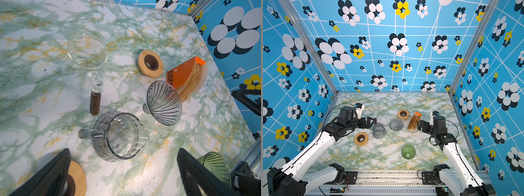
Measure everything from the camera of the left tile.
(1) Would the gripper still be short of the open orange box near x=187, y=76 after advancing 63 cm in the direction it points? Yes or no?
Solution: No
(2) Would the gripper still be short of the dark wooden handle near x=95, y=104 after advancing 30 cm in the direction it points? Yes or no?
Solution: No
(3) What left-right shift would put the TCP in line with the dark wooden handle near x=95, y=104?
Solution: 5.5 cm to the left
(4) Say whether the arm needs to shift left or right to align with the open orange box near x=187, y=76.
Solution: Right
